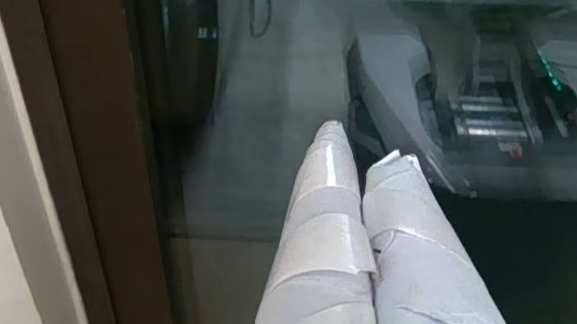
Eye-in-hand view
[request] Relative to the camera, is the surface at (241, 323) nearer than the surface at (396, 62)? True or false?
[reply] false
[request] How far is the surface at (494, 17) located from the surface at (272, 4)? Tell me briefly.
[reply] roughly 19.5 cm
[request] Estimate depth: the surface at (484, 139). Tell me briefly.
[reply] The depth is 69.9 cm.
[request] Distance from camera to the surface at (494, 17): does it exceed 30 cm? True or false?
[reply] true
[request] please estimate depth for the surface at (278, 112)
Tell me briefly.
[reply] Close to 68.8 cm.
